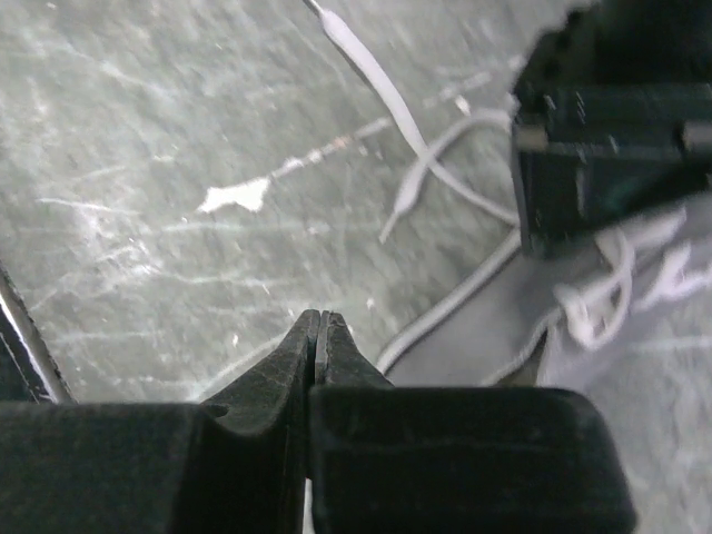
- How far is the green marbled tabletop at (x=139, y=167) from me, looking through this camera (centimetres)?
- 24.4 cm
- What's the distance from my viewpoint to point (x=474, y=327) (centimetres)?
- 23.1 cm
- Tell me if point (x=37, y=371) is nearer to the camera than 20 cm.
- no
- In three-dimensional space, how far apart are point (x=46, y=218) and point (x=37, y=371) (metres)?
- 0.079 m
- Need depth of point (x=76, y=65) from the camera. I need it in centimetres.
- 23.8 cm
